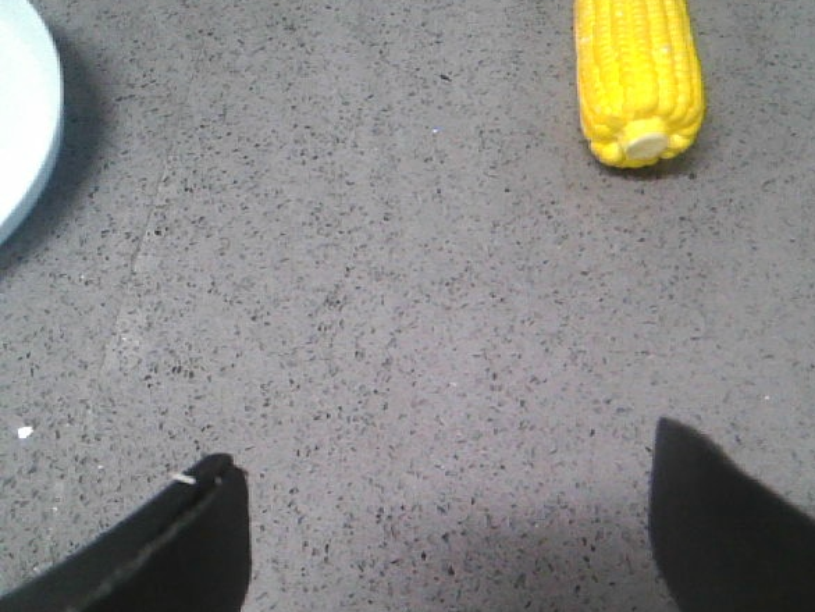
To push the plate at (x=29, y=59) off the nearer of the photo's left and right edges, which side of it do I poke, left or right?
(a) left (b) right
b
Bucketing x into two bins where bin 0 is the left half, which does the corn fall in, column 1 or column 0?
(a) column 0 (b) column 1
b
Suppose the photo fades out column by column, beginning on the left. Is the corn gone before the middle of the picture?
(a) yes (b) no
b
